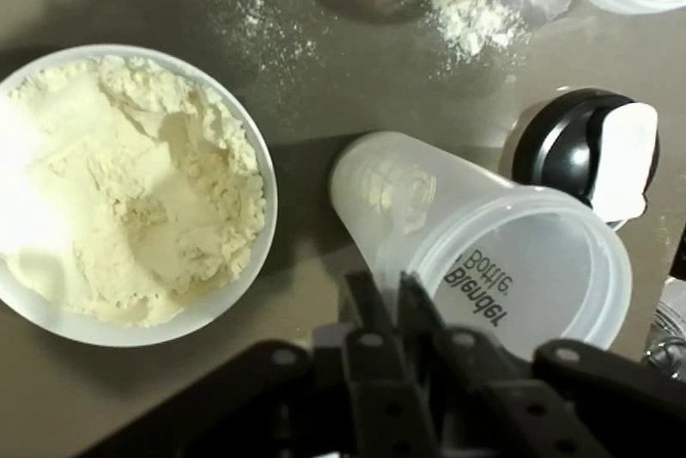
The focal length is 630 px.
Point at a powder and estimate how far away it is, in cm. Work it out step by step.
Position in the image: (140, 205)
Opposite edges: (128, 324), (142, 59)
Apparent size = √((142 - 128)² + (324 - 59)²) = 265 px
Real size ≈ 14.6 cm
Distance from the camera = focal length × real size / apparent size = 630 × 14.6 / 265 = 34.7 cm
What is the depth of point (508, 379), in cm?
10.9
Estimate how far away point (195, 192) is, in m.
0.365
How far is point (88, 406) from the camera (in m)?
0.449
